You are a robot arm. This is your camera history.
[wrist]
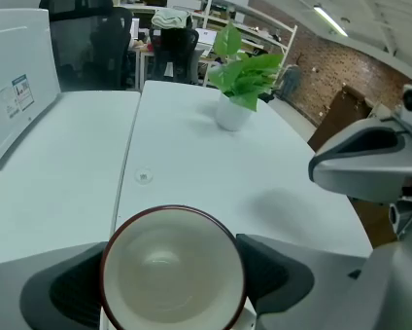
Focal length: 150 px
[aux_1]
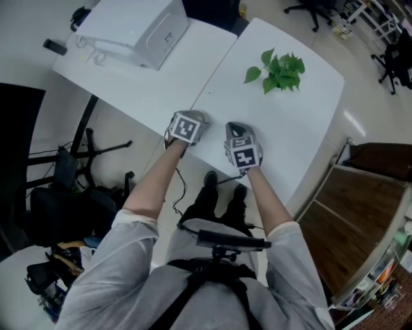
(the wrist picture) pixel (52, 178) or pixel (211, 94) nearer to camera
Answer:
Pixel (52, 178)
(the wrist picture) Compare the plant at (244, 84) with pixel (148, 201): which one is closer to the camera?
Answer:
Pixel (148, 201)
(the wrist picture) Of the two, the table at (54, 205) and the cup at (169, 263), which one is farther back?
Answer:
The table
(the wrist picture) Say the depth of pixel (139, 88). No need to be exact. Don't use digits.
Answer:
One hundred seventy-six centimetres
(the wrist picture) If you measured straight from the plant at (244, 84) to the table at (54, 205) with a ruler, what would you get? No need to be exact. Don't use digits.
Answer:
Forty-two centimetres
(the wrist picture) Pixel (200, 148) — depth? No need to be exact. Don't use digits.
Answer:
Thirty-two centimetres
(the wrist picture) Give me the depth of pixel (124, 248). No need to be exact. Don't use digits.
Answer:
Eight centimetres
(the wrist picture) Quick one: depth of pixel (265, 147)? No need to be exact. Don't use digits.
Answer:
Forty-three centimetres
